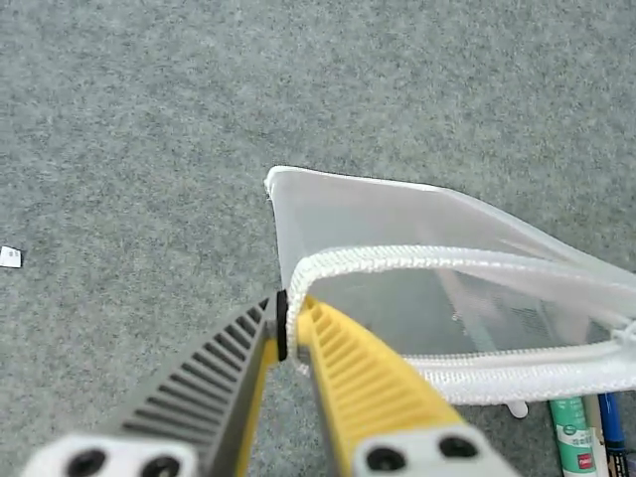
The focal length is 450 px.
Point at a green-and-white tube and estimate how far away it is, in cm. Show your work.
Location: (571, 439)
Edge pixels: (558, 441), (591, 434)
Size in pixels = sqrt((591 - 558)**2 + (441 - 434)**2) = 34 px
Actual size ~ 2.2 cm
Distance from the camera = focal length * actual size / size in pixels = 450 * 2.2 / 34 = 29.1 cm
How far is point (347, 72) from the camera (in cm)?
34.0
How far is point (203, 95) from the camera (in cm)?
32.6
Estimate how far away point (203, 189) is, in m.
0.315
